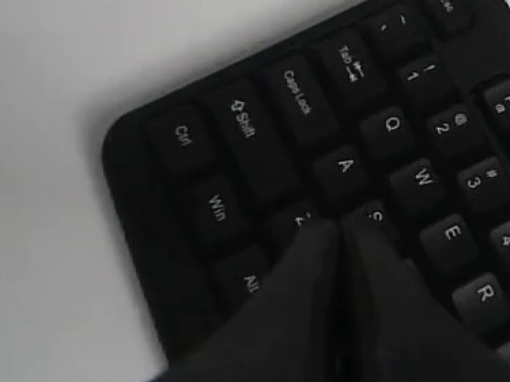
Looking at the image, does the keyboard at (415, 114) sit to the right of the end effector? Yes or no?
yes

In the approach direction, what's the distance between the fingertips and the keyboard in cm?
9.5 cm

